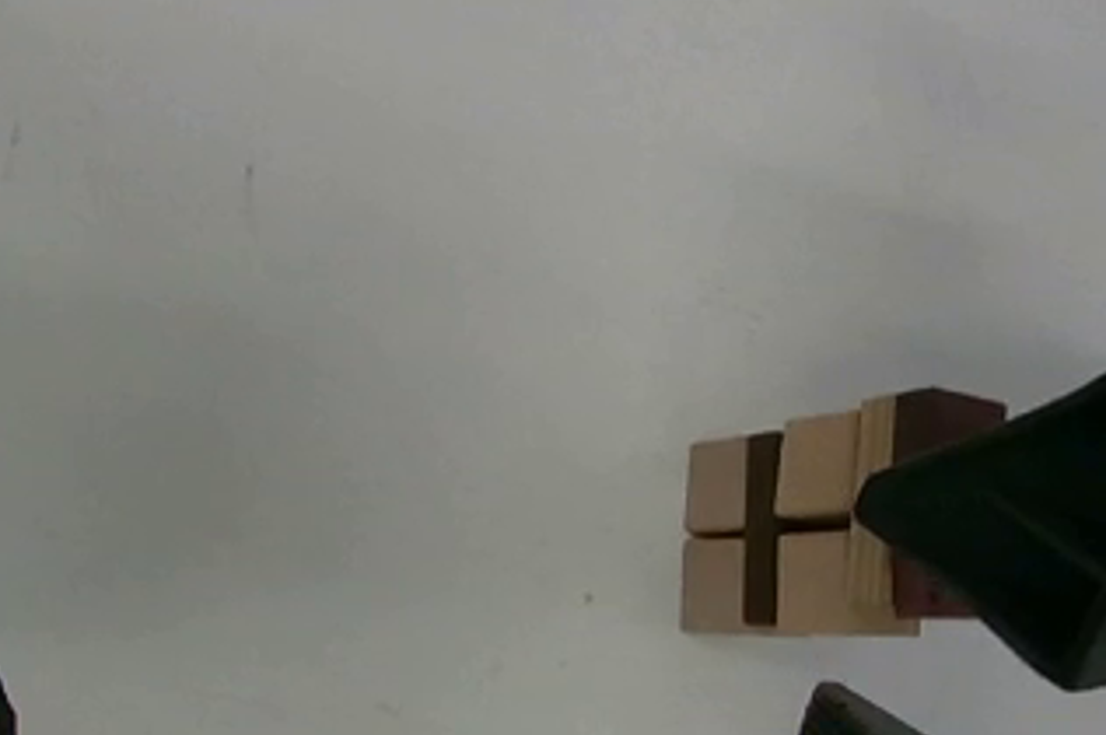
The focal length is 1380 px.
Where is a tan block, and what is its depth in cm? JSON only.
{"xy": [817, 491], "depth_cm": 40.0}
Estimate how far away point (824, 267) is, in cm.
48.9
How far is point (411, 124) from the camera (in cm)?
40.9
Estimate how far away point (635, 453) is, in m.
0.444
